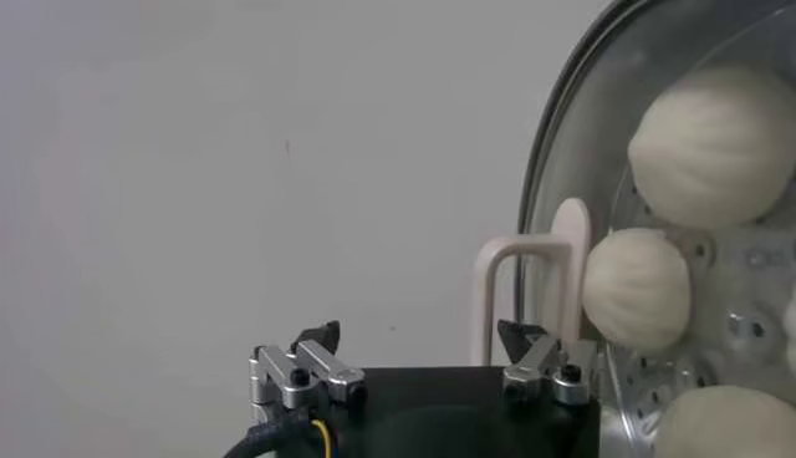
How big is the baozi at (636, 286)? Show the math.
True span ≈ 7.6 cm
Opposite edges: (636, 228), (636, 351)
Apparent span = 351 − 228 = 123 px
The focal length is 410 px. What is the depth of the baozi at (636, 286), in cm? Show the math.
Depth = focal length × true span ÷ apparent span = 410 × 7.6 ÷ 123 = 25.3 cm
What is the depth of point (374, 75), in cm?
50.9
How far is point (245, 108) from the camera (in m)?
0.503
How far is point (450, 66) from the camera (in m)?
0.513
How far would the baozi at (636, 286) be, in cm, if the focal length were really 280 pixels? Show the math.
Depth = focal length × true span ÷ apparent span = 280 × 7.6 ÷ 123 = 17.3 cm
